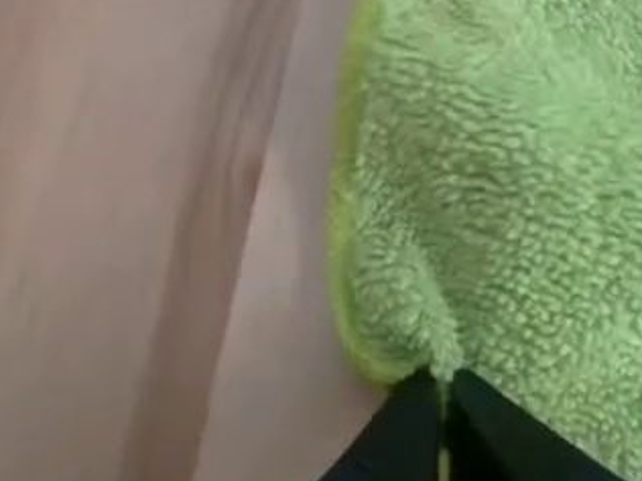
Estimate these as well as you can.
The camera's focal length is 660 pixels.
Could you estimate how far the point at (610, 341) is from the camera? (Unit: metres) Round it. 0.11 metres
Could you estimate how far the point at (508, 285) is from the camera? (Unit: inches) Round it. 4 inches
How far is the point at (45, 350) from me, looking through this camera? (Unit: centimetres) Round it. 12 centimetres
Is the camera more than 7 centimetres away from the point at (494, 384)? yes
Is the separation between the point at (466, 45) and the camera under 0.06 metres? no
